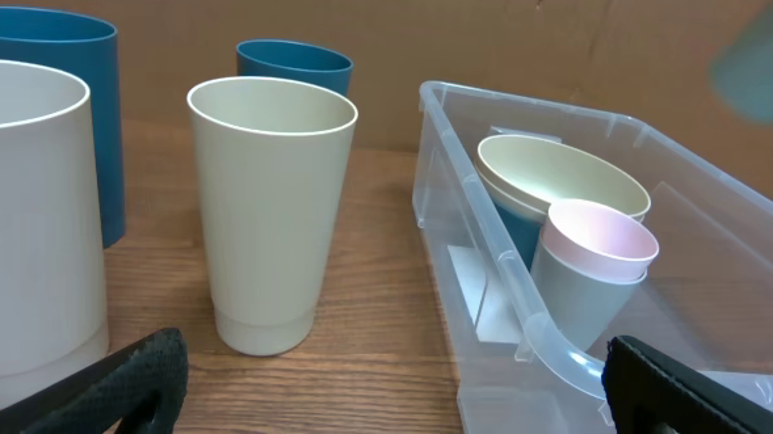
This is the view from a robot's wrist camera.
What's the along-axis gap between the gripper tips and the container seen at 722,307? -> Counting only the direction the gripper points, the container seen at 722,307 is ahead of the jaw tips by 8.5in.
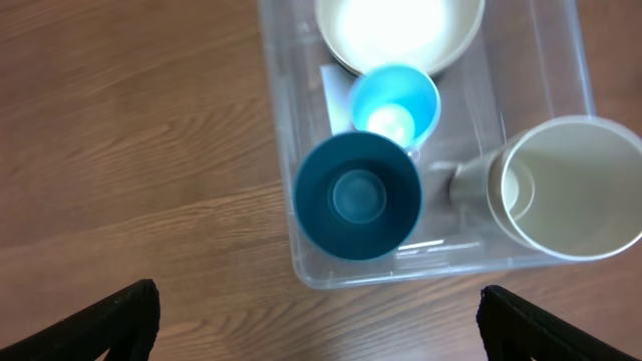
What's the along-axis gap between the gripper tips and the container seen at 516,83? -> Counting only the direction the gripper points, the container seen at 516,83 is ahead of the jaw tips by 13.7in.
